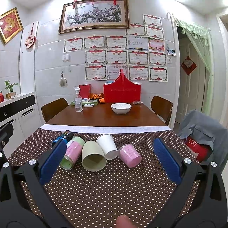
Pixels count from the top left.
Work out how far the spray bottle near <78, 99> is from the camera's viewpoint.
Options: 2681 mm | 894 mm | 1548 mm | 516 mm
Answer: 894 mm
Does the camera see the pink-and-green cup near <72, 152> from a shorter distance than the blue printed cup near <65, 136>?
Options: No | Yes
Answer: Yes
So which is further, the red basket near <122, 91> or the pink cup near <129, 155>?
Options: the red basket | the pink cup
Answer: the red basket
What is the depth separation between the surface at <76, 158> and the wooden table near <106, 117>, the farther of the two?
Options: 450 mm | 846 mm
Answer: 450 mm
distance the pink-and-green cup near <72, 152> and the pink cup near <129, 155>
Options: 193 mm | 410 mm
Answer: 193 mm
